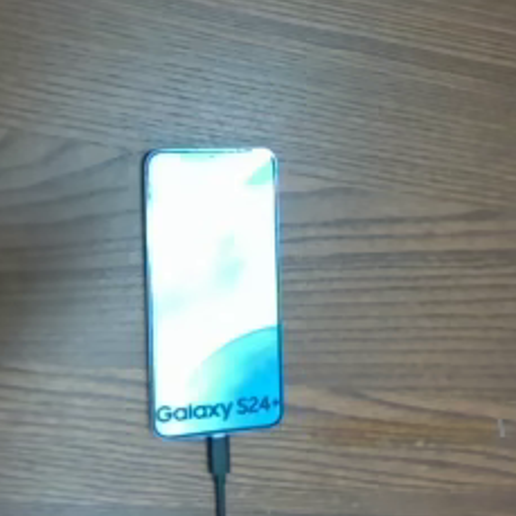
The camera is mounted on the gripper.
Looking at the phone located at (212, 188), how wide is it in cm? 7.5 centimeters
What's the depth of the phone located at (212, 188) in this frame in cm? 41.1 centimeters
